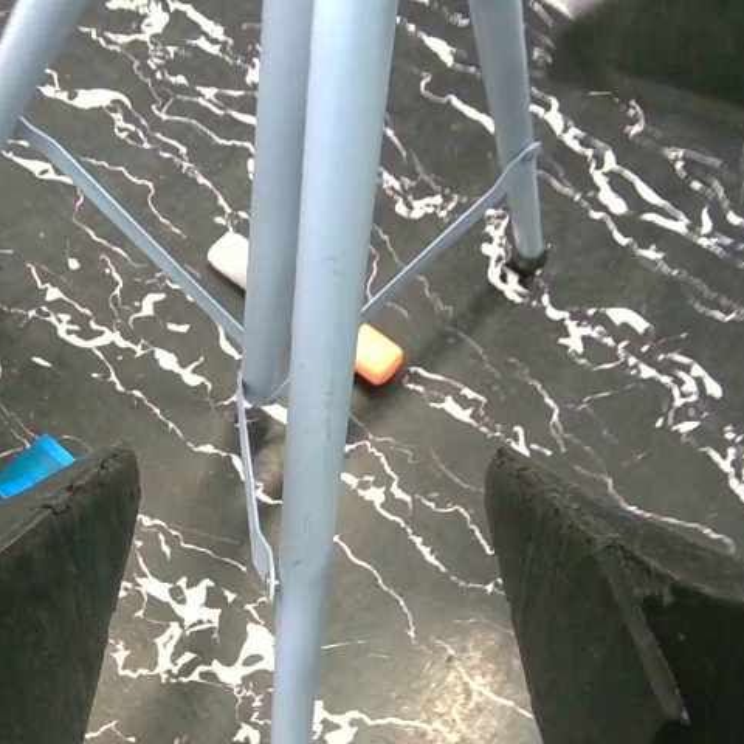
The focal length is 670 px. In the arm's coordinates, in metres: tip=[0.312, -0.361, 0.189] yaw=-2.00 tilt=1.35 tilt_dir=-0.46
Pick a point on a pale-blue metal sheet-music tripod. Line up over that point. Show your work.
Pale-blue metal sheet-music tripod: pixel (335, 233)
Spot straight below the gripper: (310, 458)
Offset right in the picture ≈ -0.002 m
Offset up in the picture ≈ 0.024 m
Picture right, in the arm's axes = (cos(yaw), sin(yaw)) = (cos(-2.00), sin(-2.00)) = (-0.416, -0.909)
Picture up, in the arm's axes = (-sin(yaw), cos(yaw)) = (0.909, -0.416)
Move = offset right × picture right + offset up × picture up = -0.002 × (-0.416, -0.909) + 0.024 × (0.909, -0.416) = (0.023, -0.008) m
New position = tip + move = (0.312, -0.361) + (0.023, -0.008) = (0.335, -0.369) m
Length of the move = √(0.023² + (-0.008)²) = 0.024 m
Lined up before moving (within 0.02 m)? 0.024 ≥ 0.02, so no
